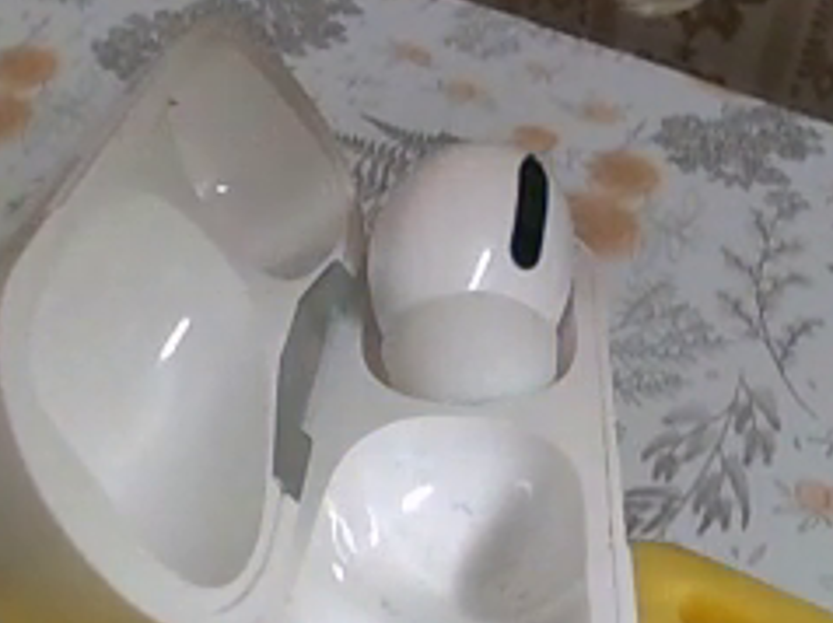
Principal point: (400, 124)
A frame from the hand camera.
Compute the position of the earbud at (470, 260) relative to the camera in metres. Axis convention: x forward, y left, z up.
(0.093, -0.005, -0.009)
